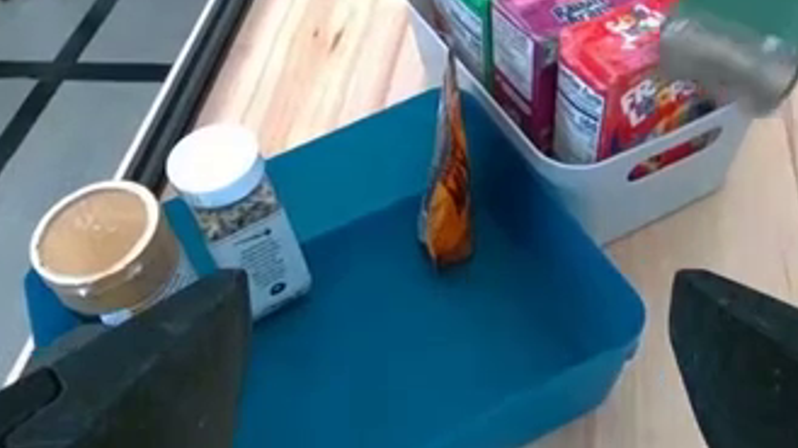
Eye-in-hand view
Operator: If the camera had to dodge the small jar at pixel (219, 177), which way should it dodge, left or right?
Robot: Right
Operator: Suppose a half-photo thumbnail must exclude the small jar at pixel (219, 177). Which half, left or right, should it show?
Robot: Right
